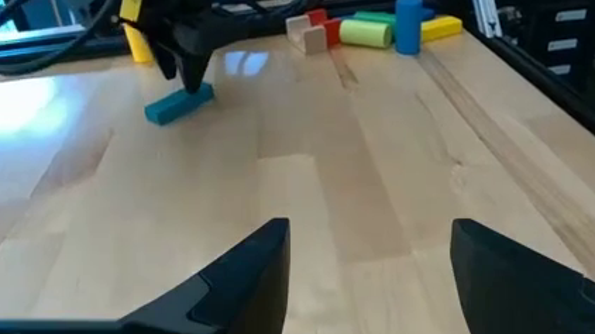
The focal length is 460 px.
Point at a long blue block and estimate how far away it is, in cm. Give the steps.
Pixel: (179, 103)
Endpoints: (149, 119), (212, 87)
Size in the image = sqrt((212 - 149)**2 + (119 - 87)**2) = 71 px
Physical size ~ 7.5 cm
Depth = focal length * physical size / size in the image = 460 * 7.5 / 71 = 48.6 cm
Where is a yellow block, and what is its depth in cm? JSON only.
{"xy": [446, 26], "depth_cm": 56.3}
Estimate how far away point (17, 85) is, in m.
0.552
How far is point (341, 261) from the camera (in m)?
0.281
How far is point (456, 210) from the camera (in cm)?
31.0
